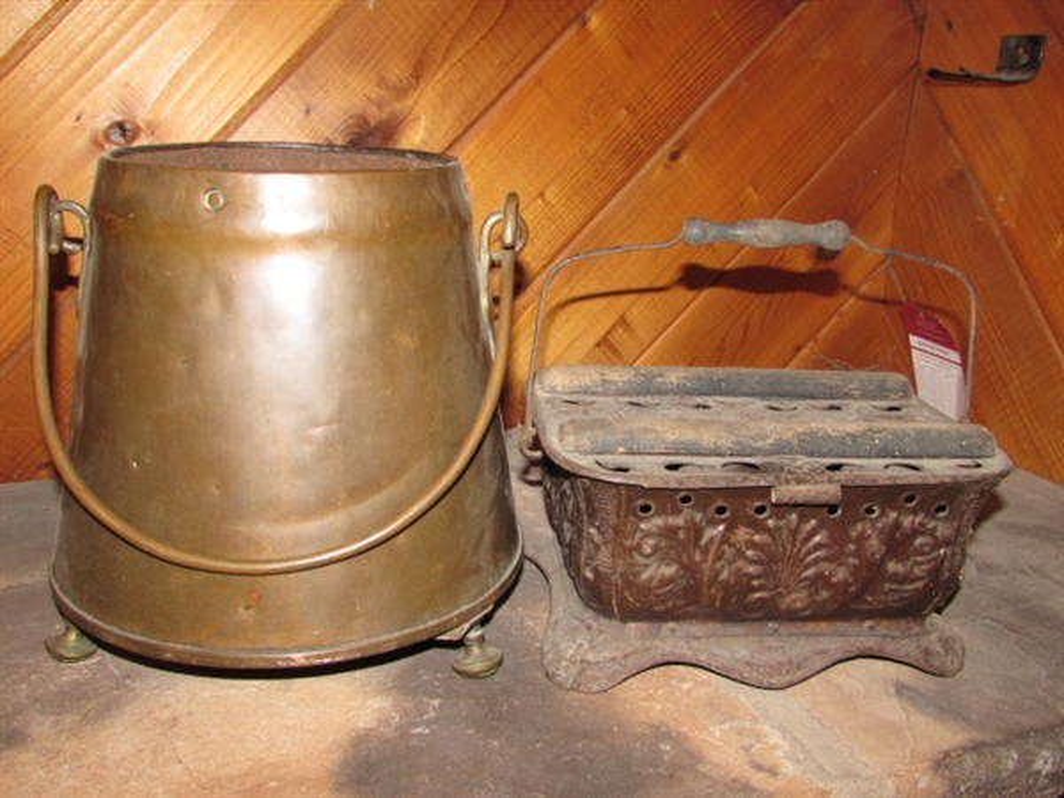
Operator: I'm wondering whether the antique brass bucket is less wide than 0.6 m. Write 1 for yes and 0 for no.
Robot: 1
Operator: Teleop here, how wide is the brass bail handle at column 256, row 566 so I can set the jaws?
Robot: approx. 0.250 m
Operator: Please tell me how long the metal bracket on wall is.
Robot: approx. 0.089 m
